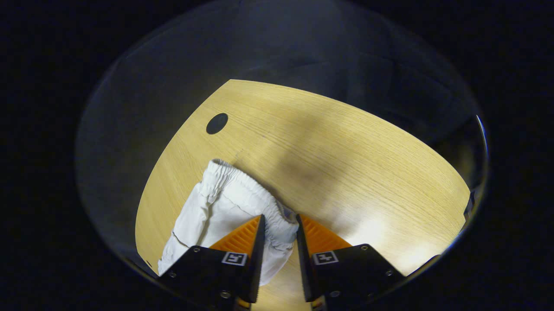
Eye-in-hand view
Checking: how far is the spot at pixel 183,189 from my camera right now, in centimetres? The camera is separated from the spot at pixel 183,189 by 24.2 centimetres.
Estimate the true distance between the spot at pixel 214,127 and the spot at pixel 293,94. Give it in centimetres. The real-world distance between the spot at pixel 214,127 and the spot at pixel 293,94 is approximately 19.7 centimetres.
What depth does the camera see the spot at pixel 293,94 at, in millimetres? From the lens, the spot at pixel 293,94 is about 269 millimetres away.
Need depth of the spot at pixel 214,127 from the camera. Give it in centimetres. From the lens, the spot at pixel 214,127 is about 29.2 centimetres away.
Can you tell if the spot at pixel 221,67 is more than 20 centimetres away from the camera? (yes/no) yes
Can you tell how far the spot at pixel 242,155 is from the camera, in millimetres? The spot at pixel 242,155 lies at roughly 233 millimetres from the camera.
